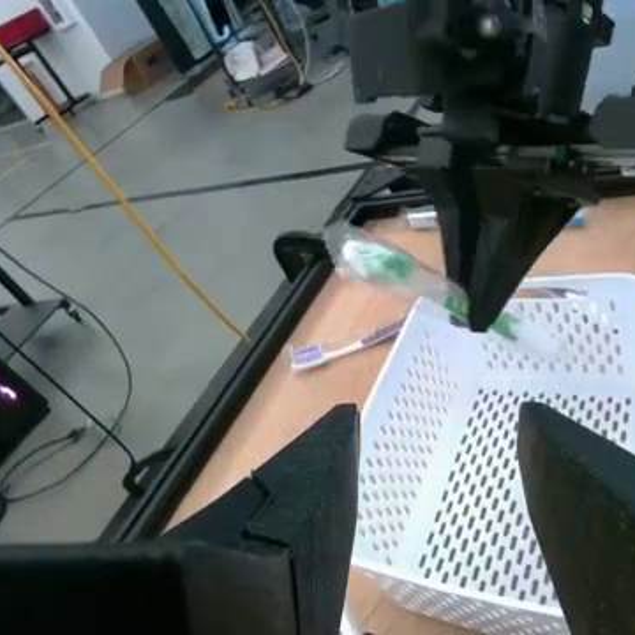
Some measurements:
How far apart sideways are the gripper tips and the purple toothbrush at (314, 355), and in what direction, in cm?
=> My estimate is 6.9 centimetres left.
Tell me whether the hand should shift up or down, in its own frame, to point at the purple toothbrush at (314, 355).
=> The gripper should go down.
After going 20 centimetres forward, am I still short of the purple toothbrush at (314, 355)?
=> Yes
